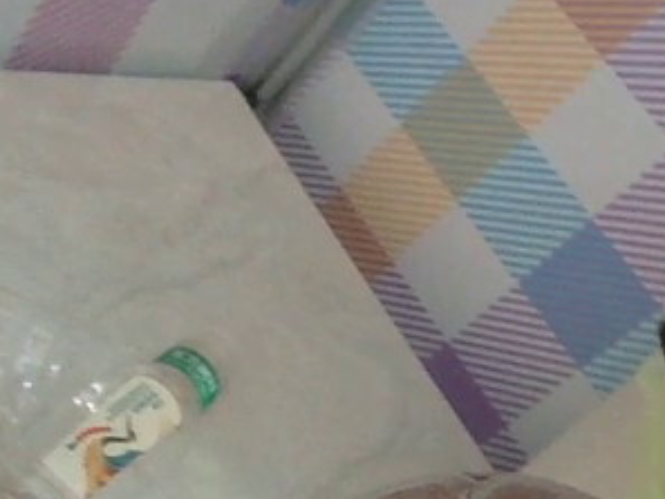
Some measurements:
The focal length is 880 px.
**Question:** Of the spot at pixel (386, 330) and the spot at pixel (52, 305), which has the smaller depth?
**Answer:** the spot at pixel (52, 305)

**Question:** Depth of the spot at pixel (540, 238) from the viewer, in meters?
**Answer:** 0.702 m

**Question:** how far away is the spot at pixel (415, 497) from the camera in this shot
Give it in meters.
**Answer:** 0.105 m

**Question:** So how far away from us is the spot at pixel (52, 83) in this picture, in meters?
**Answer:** 0.651 m

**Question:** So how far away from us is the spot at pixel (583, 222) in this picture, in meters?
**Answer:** 0.677 m

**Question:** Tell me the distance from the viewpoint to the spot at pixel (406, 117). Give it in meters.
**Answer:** 0.768 m

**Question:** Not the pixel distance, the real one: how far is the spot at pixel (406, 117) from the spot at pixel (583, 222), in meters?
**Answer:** 0.187 m

